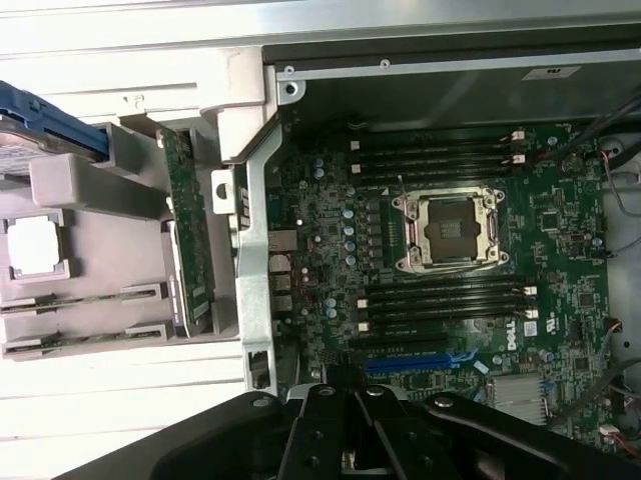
(1) Compute the depth of the spot at (349, 331) in camera coordinates.
Solution: Its depth is about 35.3 cm.
(2) Report the point-to-point distance between the spot at (139, 106) and the spot at (395, 117).
Solution: About 19.1 cm apart.
(3) How do the spot at (139, 106) and the spot at (325, 425) compare, which is closer to the camera?
Solution: The spot at (325, 425) is the nearer one.
(4) Say the depth of the spot at (93, 438).
Solution: 37.2 cm, roughly.
(5) Say the depth of the spot at (397, 263).
Solution: Depth: 35.4 cm.
(6) Camera-wise, the spot at (525, 37) or the spot at (395, 117), which is closer?
Solution: The spot at (525, 37).
